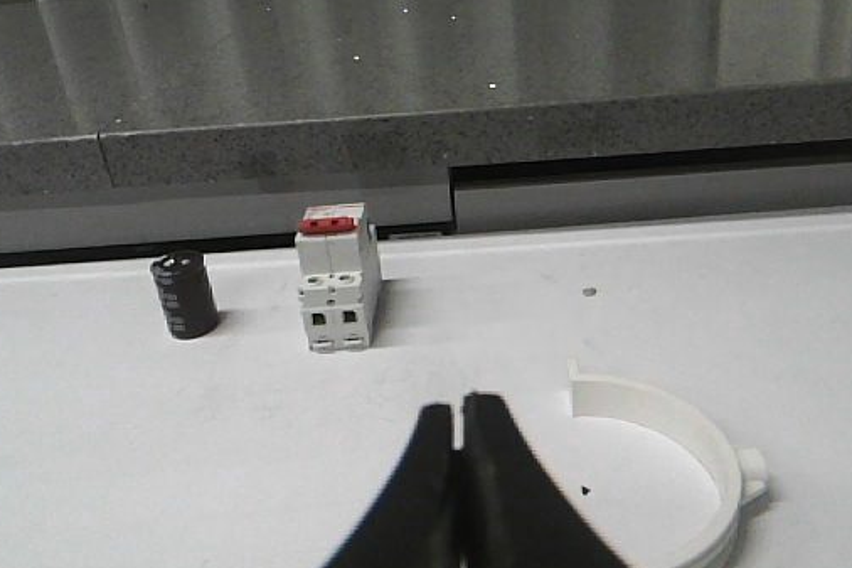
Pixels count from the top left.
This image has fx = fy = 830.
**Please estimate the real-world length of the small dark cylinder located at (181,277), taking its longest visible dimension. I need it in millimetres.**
around 51 millimetres

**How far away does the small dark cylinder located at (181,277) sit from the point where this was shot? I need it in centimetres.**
around 48.1 centimetres

